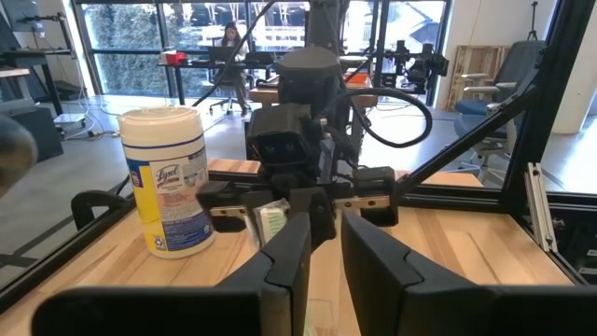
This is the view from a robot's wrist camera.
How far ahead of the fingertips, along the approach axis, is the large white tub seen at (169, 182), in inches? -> 11.1in
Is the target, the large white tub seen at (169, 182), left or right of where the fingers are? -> Left
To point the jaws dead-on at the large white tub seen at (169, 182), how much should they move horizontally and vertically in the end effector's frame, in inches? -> Left by 7.4in / down by 3.9in
